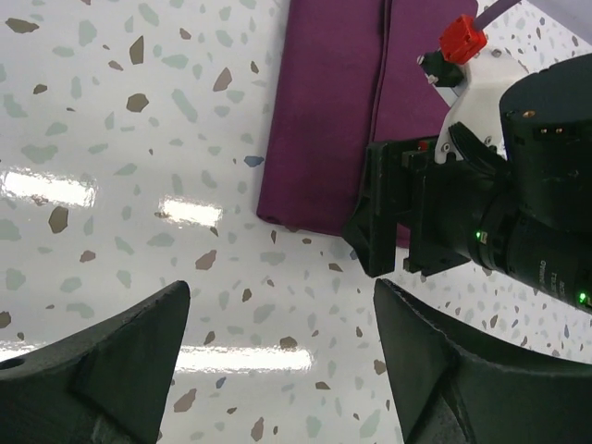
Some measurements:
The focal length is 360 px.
**Question:** Are my fingertips within 170 mm of the cloth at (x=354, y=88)? Return a boolean.
**Answer:** False

